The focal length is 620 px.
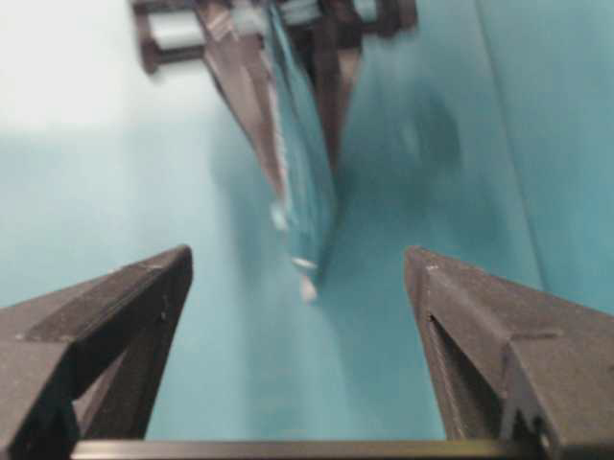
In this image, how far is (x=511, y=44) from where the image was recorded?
409 mm

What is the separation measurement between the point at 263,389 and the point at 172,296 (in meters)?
0.232

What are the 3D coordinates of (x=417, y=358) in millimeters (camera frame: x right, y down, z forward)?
(66, 69, 360)

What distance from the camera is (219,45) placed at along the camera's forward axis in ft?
1.032

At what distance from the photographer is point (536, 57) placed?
0.406 meters

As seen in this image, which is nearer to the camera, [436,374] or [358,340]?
[436,374]

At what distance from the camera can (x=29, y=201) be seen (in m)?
0.395

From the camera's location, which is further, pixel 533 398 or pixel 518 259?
pixel 518 259

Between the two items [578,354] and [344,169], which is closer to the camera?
[578,354]

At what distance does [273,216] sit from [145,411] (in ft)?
0.868

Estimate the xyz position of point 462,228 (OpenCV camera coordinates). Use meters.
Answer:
(0.097, -0.007, 0.379)

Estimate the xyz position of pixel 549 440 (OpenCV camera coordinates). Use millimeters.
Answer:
(31, 25, 78)

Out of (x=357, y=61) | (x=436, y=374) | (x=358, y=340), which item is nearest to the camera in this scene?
(x=436, y=374)

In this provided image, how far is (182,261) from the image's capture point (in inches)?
5.77

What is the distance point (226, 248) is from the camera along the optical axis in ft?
1.255

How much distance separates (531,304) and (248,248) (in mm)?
287

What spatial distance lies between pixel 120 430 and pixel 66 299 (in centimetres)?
2.7

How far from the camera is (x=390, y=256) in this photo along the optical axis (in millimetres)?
377

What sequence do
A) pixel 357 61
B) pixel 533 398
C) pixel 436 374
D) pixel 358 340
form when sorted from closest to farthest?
pixel 533 398, pixel 436 374, pixel 357 61, pixel 358 340

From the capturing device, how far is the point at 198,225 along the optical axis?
387mm

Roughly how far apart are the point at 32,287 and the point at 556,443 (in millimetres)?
362

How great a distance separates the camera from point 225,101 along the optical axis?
32.8 cm

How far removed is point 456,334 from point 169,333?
0.064 m
